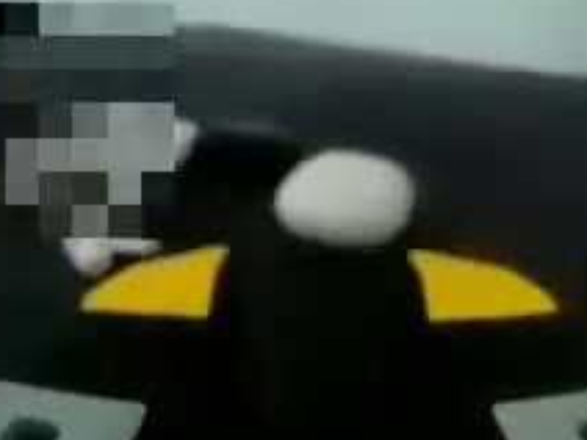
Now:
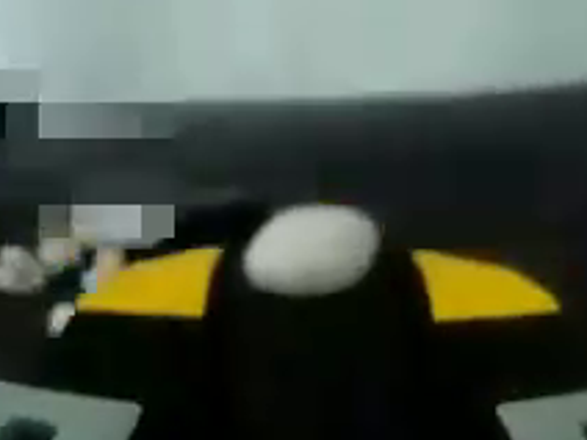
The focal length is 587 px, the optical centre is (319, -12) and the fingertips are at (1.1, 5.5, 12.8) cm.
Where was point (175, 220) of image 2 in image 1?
[198, 141]
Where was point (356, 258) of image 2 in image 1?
[393, 214]
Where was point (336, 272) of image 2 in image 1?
[373, 226]
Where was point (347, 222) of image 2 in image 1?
[383, 174]
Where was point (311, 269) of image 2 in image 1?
[347, 220]
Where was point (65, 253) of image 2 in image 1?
[78, 158]
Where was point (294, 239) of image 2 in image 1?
[329, 186]
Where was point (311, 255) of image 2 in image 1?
[347, 206]
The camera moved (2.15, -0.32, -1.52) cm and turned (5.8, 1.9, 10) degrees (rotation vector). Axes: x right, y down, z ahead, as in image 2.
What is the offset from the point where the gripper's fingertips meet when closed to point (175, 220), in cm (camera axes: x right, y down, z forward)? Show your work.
In image 1: (198, 141)
Lens distortion: too large to triangulate
Depth ≈ 29.9 cm
Right of the camera ≈ -7.9 cm
Down from the camera ≈ 12.8 cm
From the fingertips = (right, down, depth) − fingertips = (-7.9, 12.8, 29.9) − (1.1, 5.5, 12.8) = (-9.0, 7.3, 17.1) cm
Between the fingers? no
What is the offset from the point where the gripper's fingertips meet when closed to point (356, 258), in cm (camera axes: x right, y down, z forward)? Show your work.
In image 1: (393, 214)
Lens distortion: noticeable, but triangulation still works here
Corrected for the turn = (393, 214) rotated by (-5.8, -1.9, -10) degrees = (421, 268)
Shift in x = 421 − 356 = 65 px
Pixels from centre = 421 − 319 = 102 px
Depth = (focal length × move right − pixels from centre × move ahead) / shift = (587 × 2.15 − 102 × (-1.52)) / 65 = (1262.05 − (-155.04)) / 65 = 1417.09 / 65 = 21.8 cm
Right of the camera ≈ 1.5 cm
Down from the camera ≈ 10.9 cm
From the fingertips = (right, down, depth) − fingertips = (1.5, 10.9, 21.8) − (1.1, 5.5, 12.8) = (0.4, 5.4, 9.0) cm
Between the fingers? no
